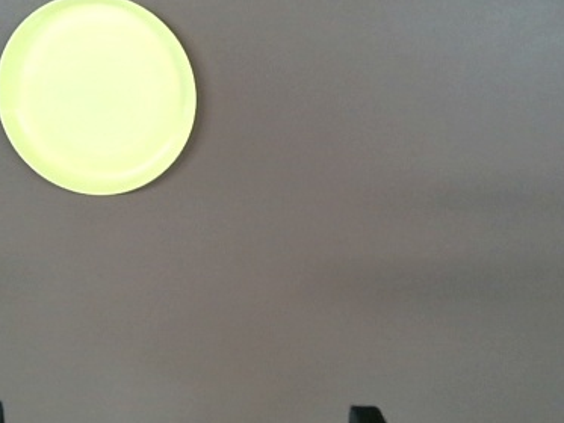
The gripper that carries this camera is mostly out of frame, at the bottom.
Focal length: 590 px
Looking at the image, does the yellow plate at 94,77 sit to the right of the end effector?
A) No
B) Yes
A)
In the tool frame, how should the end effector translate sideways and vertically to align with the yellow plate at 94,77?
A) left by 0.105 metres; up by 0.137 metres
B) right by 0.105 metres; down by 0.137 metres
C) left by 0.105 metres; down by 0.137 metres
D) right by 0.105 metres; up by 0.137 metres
A)
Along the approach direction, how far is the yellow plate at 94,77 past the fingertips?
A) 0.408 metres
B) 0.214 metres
A)
